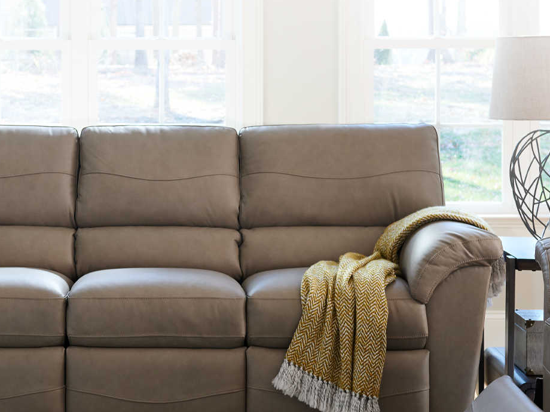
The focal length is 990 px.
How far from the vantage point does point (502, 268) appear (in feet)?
10.9

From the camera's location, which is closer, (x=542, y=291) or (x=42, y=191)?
(x=42, y=191)

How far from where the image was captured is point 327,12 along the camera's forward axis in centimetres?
450

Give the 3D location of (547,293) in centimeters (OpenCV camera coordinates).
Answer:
(77, 25, 292)

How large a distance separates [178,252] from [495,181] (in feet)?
5.77

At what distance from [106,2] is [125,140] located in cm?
101

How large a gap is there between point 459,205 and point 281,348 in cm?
178

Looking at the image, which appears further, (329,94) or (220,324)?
(329,94)

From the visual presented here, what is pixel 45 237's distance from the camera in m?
3.60

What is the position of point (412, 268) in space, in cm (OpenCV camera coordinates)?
(43, 20, 321)

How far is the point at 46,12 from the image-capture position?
4463 millimetres

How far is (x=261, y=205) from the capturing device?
374 centimetres

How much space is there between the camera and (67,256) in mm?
3585

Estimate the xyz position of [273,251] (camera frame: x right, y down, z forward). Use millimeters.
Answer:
(-7, 167, 3673)

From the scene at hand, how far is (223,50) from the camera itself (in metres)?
4.57

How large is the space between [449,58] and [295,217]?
1371 mm

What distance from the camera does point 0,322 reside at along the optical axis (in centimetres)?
304

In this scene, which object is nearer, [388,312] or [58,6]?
[388,312]

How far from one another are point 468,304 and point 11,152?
176 cm

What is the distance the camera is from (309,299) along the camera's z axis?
314cm

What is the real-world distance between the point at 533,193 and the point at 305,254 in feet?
3.94
